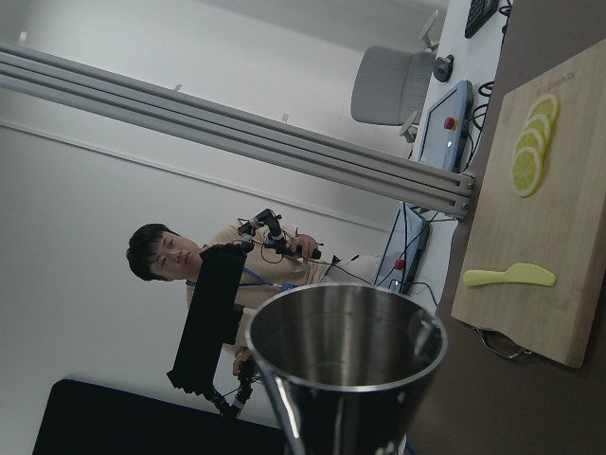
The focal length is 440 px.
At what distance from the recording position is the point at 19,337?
240.4 centimetres

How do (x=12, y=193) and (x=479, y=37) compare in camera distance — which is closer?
(x=479, y=37)

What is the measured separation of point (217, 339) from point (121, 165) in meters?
1.633

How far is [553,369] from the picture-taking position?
0.422m

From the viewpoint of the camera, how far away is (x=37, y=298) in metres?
2.423

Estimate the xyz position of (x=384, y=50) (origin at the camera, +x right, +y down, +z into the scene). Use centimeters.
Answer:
(42.3, -93.2, 229.0)

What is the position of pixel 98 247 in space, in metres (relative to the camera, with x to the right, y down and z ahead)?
(-1.148, 0.100, 2.471)

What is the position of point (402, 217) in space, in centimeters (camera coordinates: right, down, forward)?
(27.8, -3.5, 123.4)

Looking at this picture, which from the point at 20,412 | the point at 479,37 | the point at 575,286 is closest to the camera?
the point at 575,286

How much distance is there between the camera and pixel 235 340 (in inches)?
49.83

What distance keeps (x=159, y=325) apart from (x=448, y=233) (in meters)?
1.949

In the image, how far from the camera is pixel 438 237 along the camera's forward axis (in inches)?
40.61

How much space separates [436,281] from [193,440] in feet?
6.404

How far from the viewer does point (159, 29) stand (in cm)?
258.2

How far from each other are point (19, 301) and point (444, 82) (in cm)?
241.9

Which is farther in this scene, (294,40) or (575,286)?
(294,40)

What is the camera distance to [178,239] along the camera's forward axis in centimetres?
166.8

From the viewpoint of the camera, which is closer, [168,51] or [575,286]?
[575,286]

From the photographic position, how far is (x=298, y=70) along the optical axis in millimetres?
2671

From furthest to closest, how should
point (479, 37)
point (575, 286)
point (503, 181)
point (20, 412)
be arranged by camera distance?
point (20, 412)
point (479, 37)
point (503, 181)
point (575, 286)

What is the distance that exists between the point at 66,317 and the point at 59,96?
2154mm

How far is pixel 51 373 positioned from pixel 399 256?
2.170 metres

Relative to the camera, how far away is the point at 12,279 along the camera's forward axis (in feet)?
7.931
